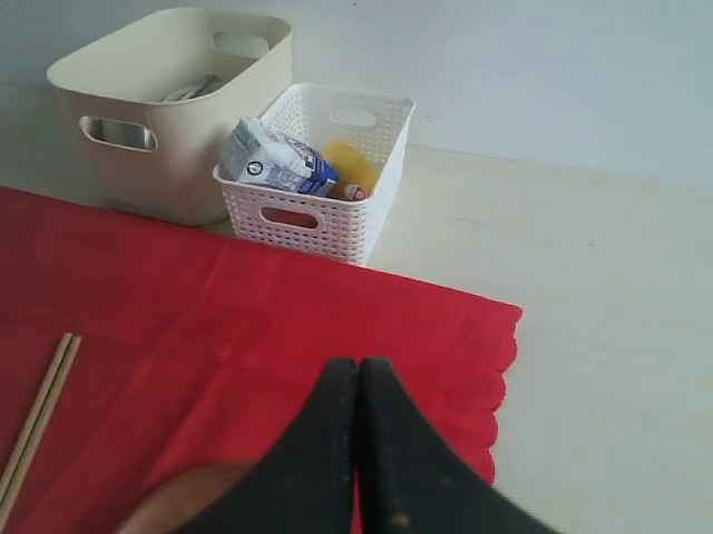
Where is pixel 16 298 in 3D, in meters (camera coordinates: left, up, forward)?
(0.293, -0.047, 0.482)

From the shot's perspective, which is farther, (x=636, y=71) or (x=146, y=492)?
(x=636, y=71)

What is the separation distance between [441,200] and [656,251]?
217 millimetres

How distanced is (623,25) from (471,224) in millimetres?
242

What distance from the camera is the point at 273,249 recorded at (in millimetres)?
518

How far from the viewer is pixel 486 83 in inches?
24.62

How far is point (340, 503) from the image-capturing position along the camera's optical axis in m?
0.07

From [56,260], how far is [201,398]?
0.733 ft

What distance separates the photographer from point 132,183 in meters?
0.54

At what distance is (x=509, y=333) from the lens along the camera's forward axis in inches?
17.56

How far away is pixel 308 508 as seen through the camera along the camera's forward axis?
65mm

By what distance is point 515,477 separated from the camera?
1.201 ft

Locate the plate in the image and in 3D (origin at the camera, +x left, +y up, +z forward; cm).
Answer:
[184,502], at (10.3, -15.7, 33.6)

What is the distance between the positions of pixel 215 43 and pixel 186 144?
25.3 centimetres

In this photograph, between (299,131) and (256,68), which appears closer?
(256,68)

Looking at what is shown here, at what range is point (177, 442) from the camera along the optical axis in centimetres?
37.6

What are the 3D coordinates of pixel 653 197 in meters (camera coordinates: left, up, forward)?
(-0.332, 0.053, 0.614)

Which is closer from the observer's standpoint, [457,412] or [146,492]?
[146,492]

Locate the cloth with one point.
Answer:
[224, 323]
